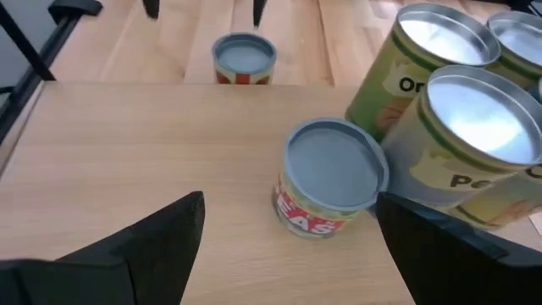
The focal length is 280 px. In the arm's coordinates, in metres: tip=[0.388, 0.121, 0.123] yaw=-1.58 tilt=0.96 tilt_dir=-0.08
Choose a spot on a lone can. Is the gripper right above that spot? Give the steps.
Lone can: at (329, 177)
Spot straight below the gripper: (271, 257)
Gap right in the picture ~ 0.030 m
Gap up in the picture ~ 0.034 m
Picture right, in the arm's axes = (cos(yaw), sin(yaw)) = (cos(-1.58), sin(-1.58)) = (-0.009, -1.000)
Picture up, in the arm's axes = (-sin(yaw), cos(yaw)) = (1.000, -0.009)
Move = gap right * picture right + gap up * picture up = 0.030 * (-0.009, -1.000) + 0.034 * (1.000, -0.009) = (0.034, -0.030) m
Goal = tip + move = (0.388, 0.121) + (0.034, -0.030) = (0.422, 0.091) m
Distance to move = sqrt(0.034**2 + (-0.030)**2) = 0.045 m
Lined up (within 0.02 m)? 0.045 >= 0.02, so no
